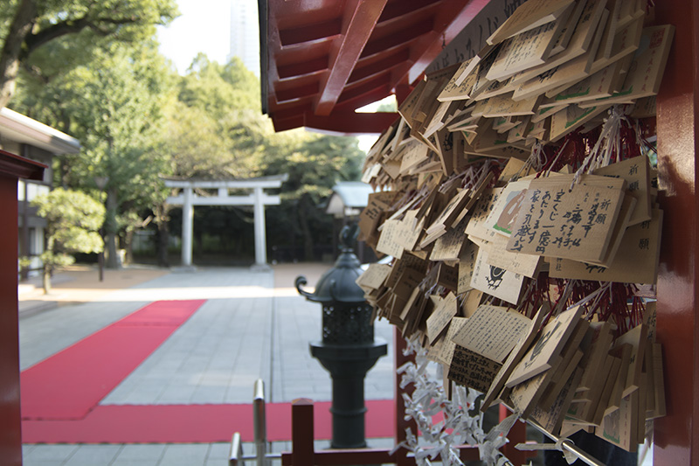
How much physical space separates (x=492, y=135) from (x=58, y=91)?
1859cm

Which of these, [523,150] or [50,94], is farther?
[50,94]

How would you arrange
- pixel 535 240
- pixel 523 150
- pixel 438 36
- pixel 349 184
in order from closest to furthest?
1. pixel 535 240
2. pixel 523 150
3. pixel 438 36
4. pixel 349 184

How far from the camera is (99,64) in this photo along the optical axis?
49.3 feet

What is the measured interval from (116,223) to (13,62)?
10048mm

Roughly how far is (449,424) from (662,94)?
903mm

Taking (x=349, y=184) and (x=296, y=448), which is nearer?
(x=296, y=448)

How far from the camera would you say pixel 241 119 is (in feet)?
64.0

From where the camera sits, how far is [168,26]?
35.7 ft

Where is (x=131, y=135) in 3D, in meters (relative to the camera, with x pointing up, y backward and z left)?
(3.23, -17.73, 7.27)

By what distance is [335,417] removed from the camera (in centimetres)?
326

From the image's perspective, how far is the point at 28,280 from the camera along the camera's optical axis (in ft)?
47.6

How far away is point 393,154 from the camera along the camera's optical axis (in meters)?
1.55

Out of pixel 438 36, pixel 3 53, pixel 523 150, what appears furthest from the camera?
pixel 3 53

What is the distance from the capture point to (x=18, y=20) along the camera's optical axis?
798 centimetres

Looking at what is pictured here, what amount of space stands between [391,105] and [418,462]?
21523mm

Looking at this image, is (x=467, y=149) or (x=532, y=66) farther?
(x=467, y=149)

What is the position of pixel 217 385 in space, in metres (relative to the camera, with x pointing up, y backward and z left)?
(-1.56, -5.44, 1.35)

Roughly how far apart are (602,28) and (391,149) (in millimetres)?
892

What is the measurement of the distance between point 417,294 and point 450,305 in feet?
0.69

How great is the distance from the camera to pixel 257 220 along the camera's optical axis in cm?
1862

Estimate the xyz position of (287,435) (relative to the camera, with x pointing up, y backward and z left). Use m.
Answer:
(-1.55, -4.07, 0.47)

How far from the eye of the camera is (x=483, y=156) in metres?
1.19
